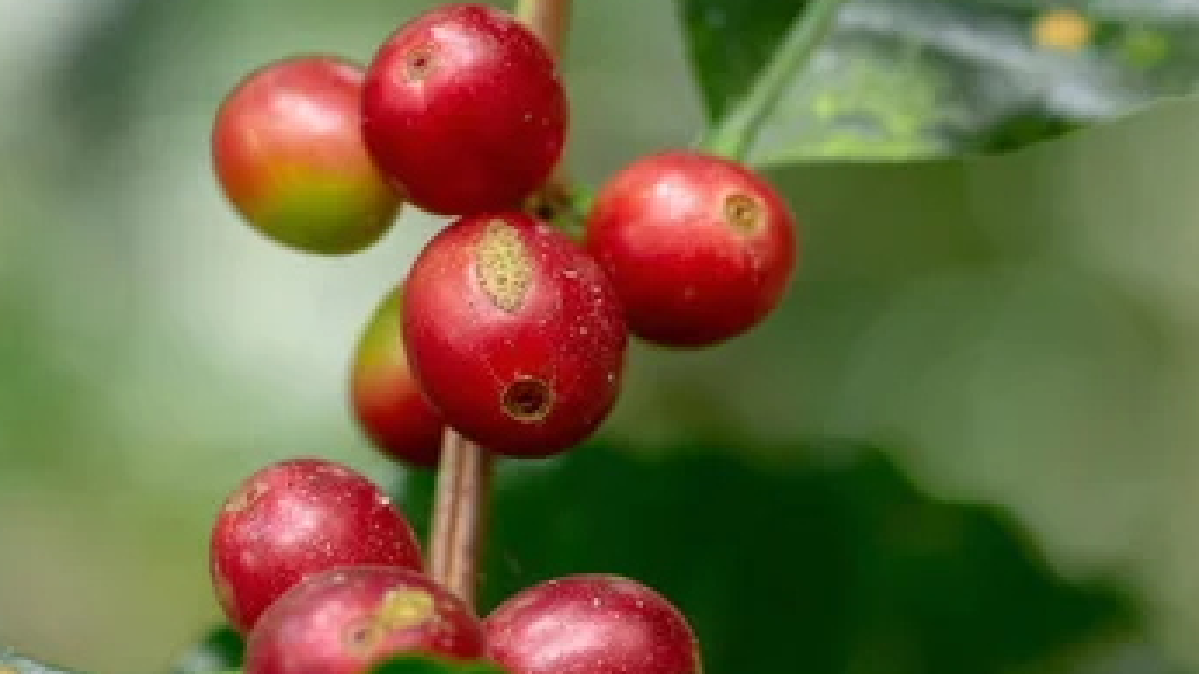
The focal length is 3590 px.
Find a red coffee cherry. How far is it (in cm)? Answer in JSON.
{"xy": [512, 335], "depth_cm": 21.2}
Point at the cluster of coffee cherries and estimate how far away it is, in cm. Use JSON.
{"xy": [477, 310], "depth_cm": 21.2}
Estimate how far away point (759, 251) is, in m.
0.230
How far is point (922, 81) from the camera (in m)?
0.268
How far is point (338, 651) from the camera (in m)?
0.190
